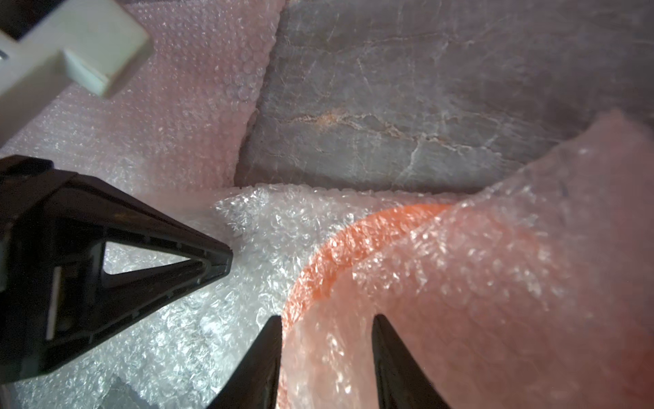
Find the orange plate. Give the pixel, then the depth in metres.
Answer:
(336, 247), 0.121 metres

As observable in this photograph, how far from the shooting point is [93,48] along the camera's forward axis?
80mm

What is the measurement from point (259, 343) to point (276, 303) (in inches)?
2.73

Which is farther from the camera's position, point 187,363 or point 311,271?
point 187,363

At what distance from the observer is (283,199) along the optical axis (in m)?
0.157

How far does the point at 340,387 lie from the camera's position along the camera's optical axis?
11.1 centimetres

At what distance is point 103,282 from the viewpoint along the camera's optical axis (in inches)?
4.47

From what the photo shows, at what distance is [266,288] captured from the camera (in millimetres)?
149

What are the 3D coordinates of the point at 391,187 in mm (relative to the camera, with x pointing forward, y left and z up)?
(136, -41, 7)

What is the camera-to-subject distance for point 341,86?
6.26 inches

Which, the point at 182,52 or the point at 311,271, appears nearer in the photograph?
the point at 311,271

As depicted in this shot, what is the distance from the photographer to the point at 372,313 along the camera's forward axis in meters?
0.114

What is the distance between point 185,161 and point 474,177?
20.0cm

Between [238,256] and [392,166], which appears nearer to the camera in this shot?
[392,166]

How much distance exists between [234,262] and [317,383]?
0.286 feet

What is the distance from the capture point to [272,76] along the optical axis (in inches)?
7.13

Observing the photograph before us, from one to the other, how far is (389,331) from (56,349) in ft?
0.423

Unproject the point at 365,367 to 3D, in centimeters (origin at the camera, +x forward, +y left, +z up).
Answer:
(11.0, -2.0, -7.5)
